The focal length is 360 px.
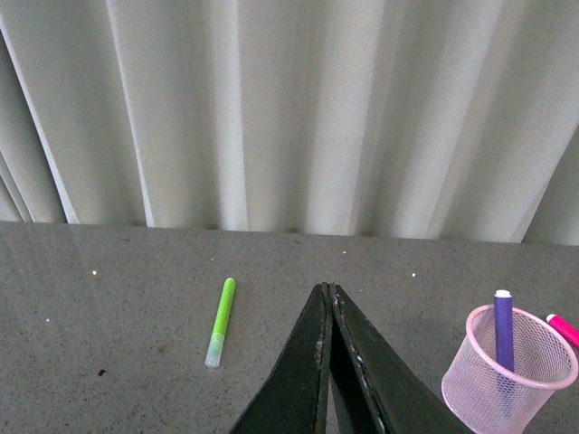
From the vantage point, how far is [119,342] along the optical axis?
41.6 cm

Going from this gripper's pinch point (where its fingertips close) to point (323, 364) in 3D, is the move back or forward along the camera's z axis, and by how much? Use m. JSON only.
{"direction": "back", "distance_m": 0.034}

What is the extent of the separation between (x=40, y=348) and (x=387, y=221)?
54.2 cm

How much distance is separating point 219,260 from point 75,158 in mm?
278

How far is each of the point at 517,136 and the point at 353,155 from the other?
257mm

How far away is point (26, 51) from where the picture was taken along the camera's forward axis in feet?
1.524

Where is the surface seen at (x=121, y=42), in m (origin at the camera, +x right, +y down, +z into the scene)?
(-0.214, -0.229, 0.456)

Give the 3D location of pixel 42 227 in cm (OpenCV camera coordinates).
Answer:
(-42.1, 0.9, 61.0)

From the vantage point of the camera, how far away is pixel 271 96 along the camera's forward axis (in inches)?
19.96

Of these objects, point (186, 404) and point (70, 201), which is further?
point (70, 201)

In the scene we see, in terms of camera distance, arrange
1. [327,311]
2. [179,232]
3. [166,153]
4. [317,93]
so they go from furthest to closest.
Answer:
1. [179,232]
2. [166,153]
3. [317,93]
4. [327,311]

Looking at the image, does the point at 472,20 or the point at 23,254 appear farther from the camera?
the point at 23,254

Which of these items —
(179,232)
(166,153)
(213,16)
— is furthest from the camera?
(179,232)

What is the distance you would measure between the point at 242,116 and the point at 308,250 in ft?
0.759

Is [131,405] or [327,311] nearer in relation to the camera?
[327,311]

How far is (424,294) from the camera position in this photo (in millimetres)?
511

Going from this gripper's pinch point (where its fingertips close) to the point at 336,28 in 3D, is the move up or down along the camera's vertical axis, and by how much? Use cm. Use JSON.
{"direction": "up", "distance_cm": 26.8}

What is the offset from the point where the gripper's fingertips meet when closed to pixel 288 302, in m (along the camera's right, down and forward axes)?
(-0.010, 0.086, 0.383)

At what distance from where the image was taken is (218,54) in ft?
1.592

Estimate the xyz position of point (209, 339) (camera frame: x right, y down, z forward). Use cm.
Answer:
(-9.4, 13.8, 42.5)

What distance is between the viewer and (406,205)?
2.026ft

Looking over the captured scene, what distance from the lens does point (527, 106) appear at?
0.525 meters

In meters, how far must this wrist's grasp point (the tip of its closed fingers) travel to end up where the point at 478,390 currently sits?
0.306

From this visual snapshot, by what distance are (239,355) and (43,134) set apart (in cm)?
42.6

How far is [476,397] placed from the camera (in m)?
0.329

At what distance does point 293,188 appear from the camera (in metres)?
0.612

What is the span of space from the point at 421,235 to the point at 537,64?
0.300m
